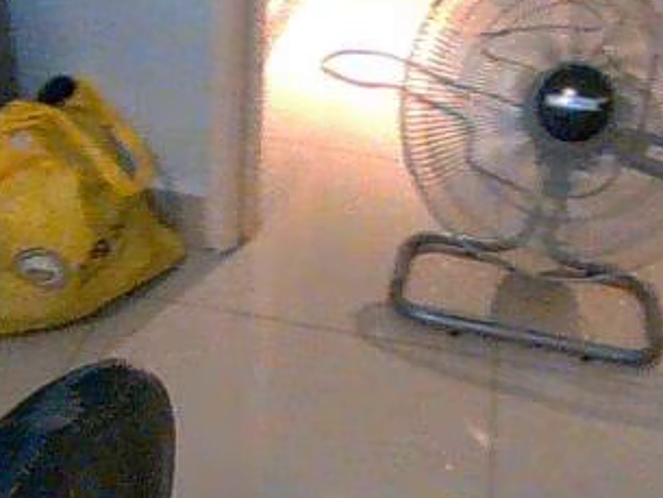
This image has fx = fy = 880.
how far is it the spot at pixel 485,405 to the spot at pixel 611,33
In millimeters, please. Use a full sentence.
Measured point to point, the spot at pixel 485,405 and the spot at pixel 611,33 are 485 mm apart.
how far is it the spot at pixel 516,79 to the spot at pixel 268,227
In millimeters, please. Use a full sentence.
Measured point to point, the spot at pixel 516,79 and the spot at pixel 268,227 are 461 mm apart.
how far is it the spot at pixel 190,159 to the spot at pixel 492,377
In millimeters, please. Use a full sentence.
Measured point to point, the spot at pixel 190,159 and the spot at pixel 492,377 are 514 mm apart.
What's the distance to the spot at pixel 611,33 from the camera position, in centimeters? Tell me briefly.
The depth of the spot at pixel 611,33 is 108.7 cm.
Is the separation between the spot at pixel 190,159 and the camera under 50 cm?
No
